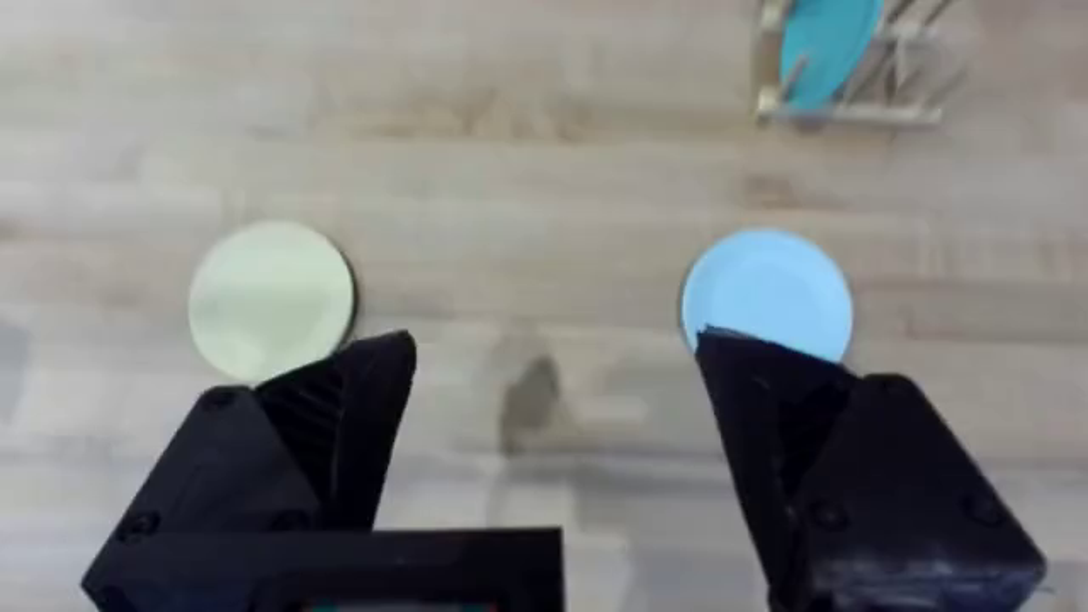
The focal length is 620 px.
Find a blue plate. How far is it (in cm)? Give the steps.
Location: (765, 286)
Endpoints: (686, 285), (851, 299)
Span in the image = sqrt((851 - 686)^2 + (299 - 285)^2) = 166 px
Actual span: about 11.1 cm
Distance = focal length * actual span / span in the image = 620 * 11.1 / 166 = 41.5 cm
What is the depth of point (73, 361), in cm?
43.5
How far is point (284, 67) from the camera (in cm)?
47.1
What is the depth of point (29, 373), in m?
0.434
